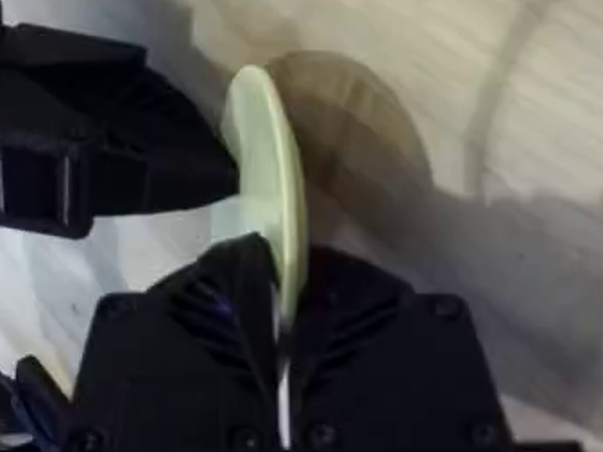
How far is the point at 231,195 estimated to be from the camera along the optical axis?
0.24 meters

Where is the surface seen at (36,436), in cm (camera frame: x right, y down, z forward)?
(-19.0, 15.2, 46.8)

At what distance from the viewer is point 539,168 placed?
0.18 metres

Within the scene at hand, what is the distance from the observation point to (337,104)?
0.22m

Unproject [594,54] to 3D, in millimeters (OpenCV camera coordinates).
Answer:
(73, -43, 165)

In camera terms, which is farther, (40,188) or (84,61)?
(84,61)

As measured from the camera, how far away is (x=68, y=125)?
0.659ft

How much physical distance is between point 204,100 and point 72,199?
0.08 meters

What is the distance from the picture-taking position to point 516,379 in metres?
0.21

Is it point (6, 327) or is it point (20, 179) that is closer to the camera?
point (20, 179)

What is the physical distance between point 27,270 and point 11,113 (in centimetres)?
25.5

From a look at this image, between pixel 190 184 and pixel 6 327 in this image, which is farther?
pixel 6 327

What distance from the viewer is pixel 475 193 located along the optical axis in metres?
0.20

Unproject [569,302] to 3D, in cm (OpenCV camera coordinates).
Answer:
(7.7, 2.2, 19.2)

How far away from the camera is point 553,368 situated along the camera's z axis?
203 millimetres

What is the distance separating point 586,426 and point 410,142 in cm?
10.1

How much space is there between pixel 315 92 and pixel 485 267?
0.266 ft

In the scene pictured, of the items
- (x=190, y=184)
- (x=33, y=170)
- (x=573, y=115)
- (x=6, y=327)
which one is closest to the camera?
(x=573, y=115)

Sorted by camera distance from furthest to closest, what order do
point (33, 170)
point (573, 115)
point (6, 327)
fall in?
1. point (6, 327)
2. point (33, 170)
3. point (573, 115)

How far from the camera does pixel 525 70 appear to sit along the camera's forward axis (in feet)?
0.58

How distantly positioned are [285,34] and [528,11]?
84 mm

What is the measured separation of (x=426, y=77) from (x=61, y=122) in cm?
11.3

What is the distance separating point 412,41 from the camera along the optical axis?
0.20 m
